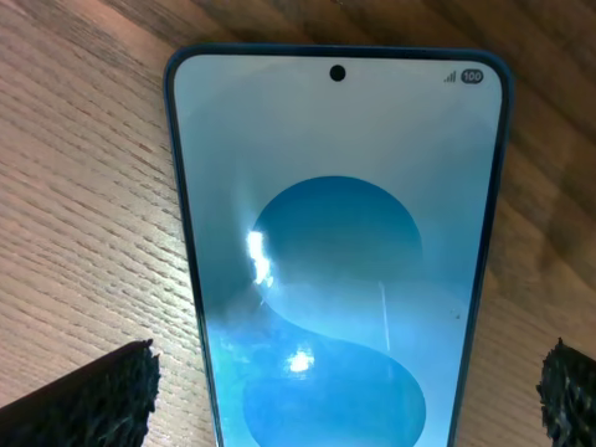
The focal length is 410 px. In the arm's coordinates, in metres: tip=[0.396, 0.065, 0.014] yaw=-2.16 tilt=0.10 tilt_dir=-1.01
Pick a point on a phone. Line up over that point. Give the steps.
Phone: pixel (339, 248)
Going straight down, the gripper lands at: (346, 327)
Gap right in the image ≈ -0.002 m
Gap up in the image ≈ 0.023 m
Image right, in the arm's axes = (cos(yaw), sin(yaw)) = (cos(-2.16), sin(-2.16)) = (-0.556, -0.831)
Image up, in the arm's axes = (-sin(yaw), cos(yaw)) = (0.831, -0.556)
Move = gap right × image right + gap up × image up = -0.002 × (-0.556, -0.831) + 0.023 × (0.831, -0.556) = (0.020, -0.011) m
New position = tip + move = (0.396, 0.065) + (0.020, -0.011) = (0.416, 0.054) m
Distance to move = √(0.020² + (-0.011)²) = 0.023 m
Lined up already (within 0.02 m)? 0.023 ≥ 0.02, so no
